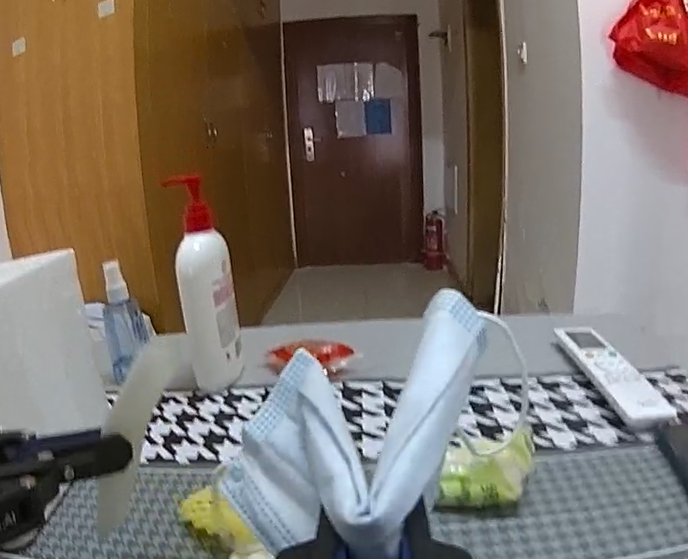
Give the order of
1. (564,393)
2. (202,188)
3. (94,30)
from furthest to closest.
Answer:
1. (202,188)
2. (94,30)
3. (564,393)

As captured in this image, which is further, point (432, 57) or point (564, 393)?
point (432, 57)

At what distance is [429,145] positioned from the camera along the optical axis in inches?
149.49

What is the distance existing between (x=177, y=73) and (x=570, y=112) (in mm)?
1350

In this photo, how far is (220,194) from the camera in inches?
87.79

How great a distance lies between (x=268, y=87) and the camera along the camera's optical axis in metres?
3.256

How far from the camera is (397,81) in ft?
12.077

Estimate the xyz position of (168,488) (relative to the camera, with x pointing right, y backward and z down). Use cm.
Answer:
(-12.6, -31.2, 14.2)

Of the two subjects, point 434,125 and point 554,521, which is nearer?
point 554,521

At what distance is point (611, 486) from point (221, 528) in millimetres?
249

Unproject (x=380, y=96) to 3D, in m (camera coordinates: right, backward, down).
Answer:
(0.268, -3.723, -1.452)

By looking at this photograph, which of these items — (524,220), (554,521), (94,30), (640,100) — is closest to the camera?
(554,521)

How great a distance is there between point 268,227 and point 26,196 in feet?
5.970

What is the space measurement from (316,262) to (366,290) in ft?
2.729

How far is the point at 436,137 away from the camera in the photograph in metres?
3.781

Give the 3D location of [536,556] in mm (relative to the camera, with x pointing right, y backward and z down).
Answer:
(106, -226, 148)

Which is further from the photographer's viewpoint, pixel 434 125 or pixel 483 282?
pixel 434 125

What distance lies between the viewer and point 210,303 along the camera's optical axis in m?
0.430

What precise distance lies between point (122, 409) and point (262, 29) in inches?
131.48

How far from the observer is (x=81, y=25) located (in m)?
1.299

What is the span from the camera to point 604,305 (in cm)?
133.4

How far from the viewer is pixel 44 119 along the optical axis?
1.385m

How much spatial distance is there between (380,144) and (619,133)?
2.736m
